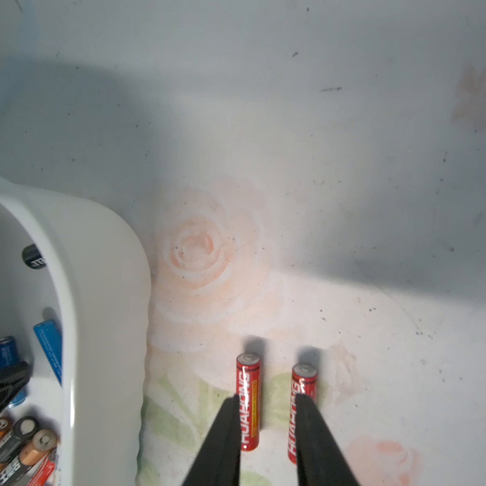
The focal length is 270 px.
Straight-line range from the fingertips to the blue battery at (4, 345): 7.4 in.
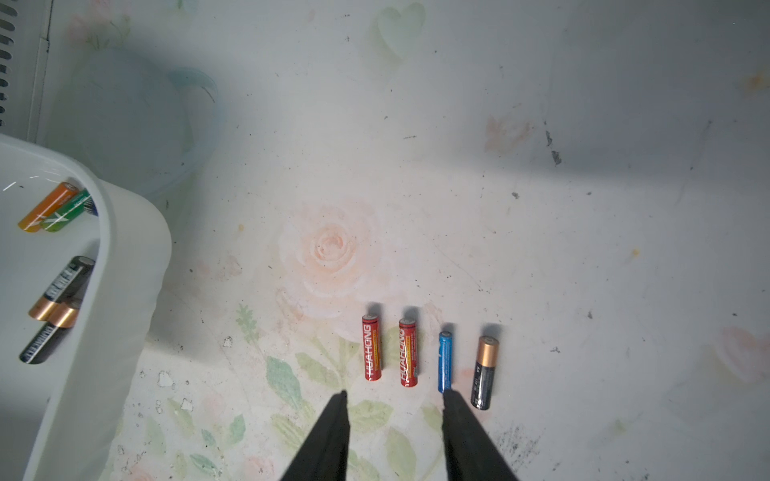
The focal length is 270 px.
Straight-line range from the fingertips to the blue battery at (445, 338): 4.6 in.
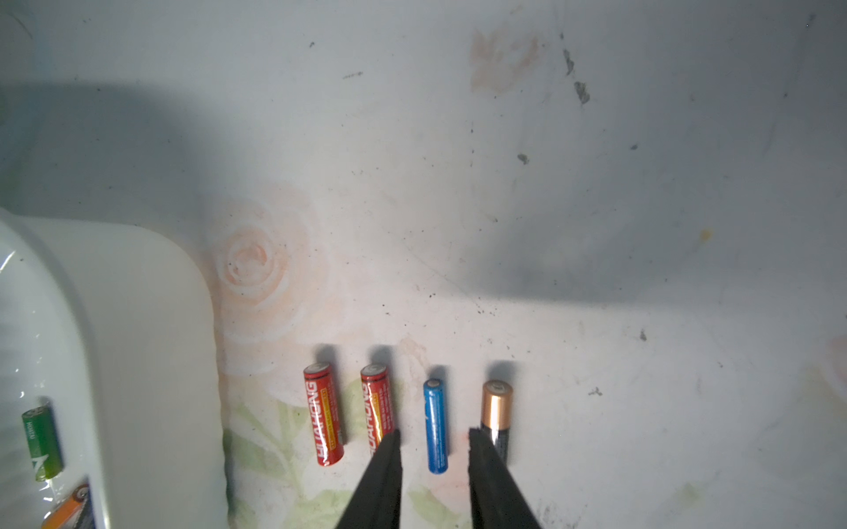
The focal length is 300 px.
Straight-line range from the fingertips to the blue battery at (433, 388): 1.9 in.
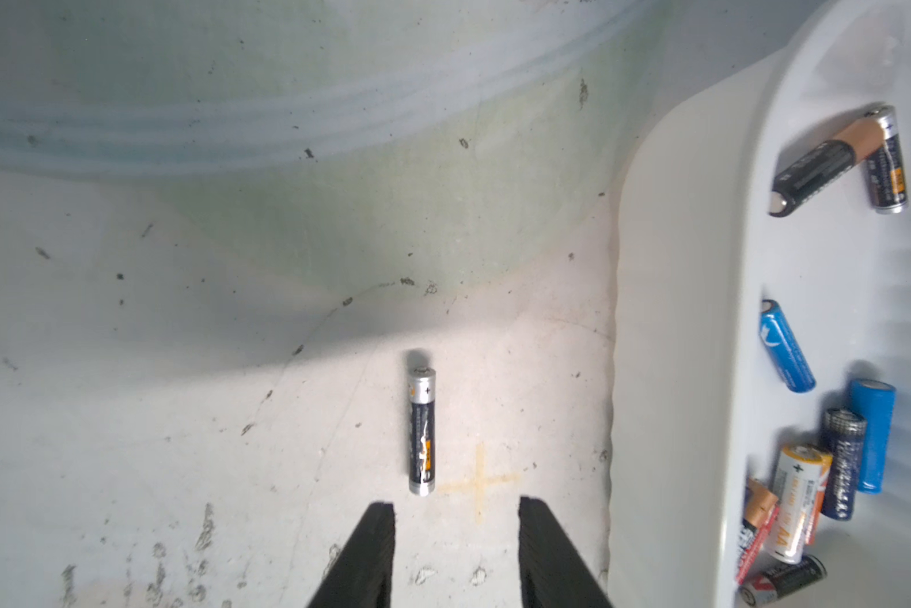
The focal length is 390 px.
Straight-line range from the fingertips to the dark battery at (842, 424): 7.5 in.
